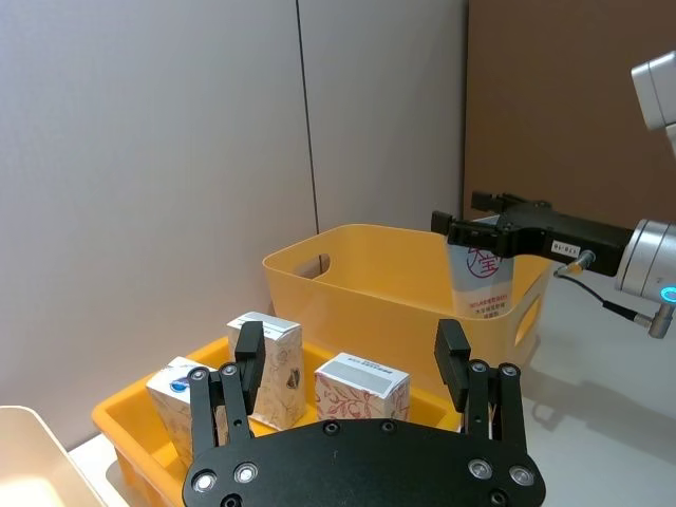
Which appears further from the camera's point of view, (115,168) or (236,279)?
(236,279)

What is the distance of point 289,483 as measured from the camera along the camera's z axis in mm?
119

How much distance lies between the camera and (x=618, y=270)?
301mm

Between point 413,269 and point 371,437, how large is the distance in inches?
18.78

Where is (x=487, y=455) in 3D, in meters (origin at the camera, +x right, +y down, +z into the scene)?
(0.046, 0.062, 0.127)

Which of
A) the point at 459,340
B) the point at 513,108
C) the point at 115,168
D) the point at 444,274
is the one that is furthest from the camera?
the point at 513,108

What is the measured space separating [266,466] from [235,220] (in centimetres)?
39.3

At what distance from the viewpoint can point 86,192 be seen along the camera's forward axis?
36.4 cm

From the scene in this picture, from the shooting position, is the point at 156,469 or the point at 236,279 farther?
the point at 236,279

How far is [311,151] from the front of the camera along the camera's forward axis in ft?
1.846

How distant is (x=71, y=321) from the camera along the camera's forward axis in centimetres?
37.4

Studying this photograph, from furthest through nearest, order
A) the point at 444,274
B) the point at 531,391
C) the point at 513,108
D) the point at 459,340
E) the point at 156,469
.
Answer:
1. the point at 513,108
2. the point at 444,274
3. the point at 531,391
4. the point at 156,469
5. the point at 459,340

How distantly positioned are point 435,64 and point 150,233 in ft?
1.943

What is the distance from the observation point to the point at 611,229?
0.321 metres

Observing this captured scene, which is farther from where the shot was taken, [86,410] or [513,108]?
[513,108]

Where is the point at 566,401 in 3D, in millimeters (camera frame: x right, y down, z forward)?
(229, 146, 411)

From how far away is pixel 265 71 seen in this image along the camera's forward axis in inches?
19.06

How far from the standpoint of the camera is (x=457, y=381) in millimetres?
157

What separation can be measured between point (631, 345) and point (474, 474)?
19.12 inches

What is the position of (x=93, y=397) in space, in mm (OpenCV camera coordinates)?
(-238, 139, 402)

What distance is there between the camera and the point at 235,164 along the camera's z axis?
1.560 ft

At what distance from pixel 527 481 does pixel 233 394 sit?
0.100 m

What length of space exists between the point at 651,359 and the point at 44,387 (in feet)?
2.047
